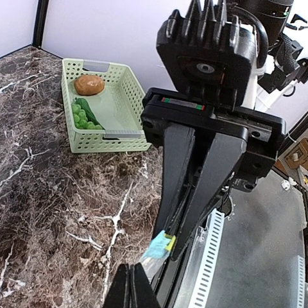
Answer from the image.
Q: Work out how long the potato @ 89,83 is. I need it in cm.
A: Roughly 8.6 cm
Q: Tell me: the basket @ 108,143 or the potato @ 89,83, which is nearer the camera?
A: The basket
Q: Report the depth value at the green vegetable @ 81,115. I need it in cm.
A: Roughly 48.5 cm
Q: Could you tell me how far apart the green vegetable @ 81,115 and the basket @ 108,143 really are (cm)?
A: Roughly 8.8 cm
